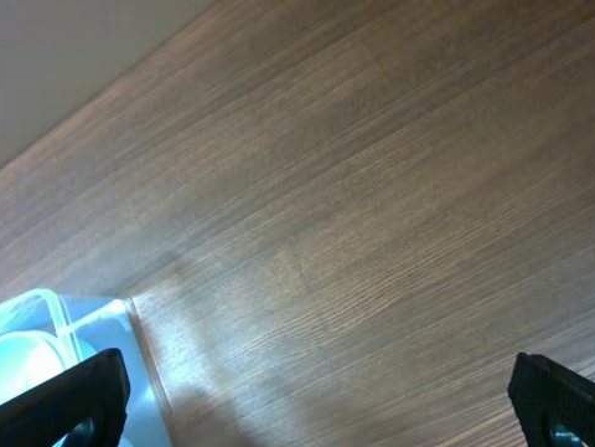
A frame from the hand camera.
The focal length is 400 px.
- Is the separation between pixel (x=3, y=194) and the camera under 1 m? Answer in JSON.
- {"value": true}
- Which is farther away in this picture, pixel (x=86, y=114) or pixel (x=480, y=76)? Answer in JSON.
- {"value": "pixel (x=86, y=114)"}
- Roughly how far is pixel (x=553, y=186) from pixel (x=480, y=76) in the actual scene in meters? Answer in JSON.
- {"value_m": 0.123}
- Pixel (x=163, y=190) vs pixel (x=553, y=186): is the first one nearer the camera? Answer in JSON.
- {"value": false}
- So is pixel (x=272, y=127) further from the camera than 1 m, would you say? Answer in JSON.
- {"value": false}
